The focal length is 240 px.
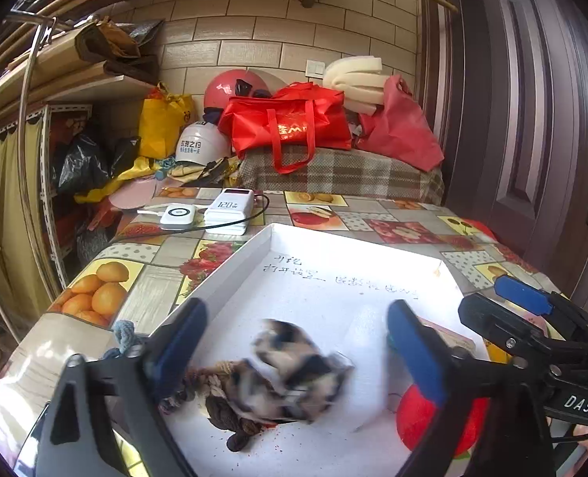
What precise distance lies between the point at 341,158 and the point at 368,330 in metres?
0.622

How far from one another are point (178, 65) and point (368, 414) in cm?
123.6

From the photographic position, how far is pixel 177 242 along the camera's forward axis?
333 millimetres

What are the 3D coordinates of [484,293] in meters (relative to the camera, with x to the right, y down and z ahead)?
(0.298, 0.086, 0.287)

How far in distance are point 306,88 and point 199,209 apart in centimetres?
55.1

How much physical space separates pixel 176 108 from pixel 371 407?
0.942 metres

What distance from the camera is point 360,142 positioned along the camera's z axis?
32.86 inches

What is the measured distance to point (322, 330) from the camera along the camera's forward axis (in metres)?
0.212

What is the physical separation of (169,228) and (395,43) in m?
1.274

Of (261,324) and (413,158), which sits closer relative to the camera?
(261,324)

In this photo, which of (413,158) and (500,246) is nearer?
(500,246)

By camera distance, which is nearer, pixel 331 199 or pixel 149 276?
pixel 149 276

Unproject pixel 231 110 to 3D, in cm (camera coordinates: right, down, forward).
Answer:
(-19.2, -39.0, 64.9)

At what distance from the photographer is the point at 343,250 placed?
0.315 metres

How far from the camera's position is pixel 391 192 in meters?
0.767

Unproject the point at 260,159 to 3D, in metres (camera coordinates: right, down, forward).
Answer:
(-0.103, -0.241, 0.709)

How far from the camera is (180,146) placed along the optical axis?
74.4 centimetres

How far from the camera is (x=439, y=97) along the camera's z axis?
29.23 inches

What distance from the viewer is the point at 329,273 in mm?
302

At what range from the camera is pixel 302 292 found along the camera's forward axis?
263 millimetres

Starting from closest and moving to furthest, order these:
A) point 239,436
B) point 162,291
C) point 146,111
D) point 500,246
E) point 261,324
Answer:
1. point 239,436
2. point 261,324
3. point 162,291
4. point 500,246
5. point 146,111

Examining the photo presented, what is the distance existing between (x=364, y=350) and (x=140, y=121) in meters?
0.895

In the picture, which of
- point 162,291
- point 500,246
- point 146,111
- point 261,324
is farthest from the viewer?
point 146,111
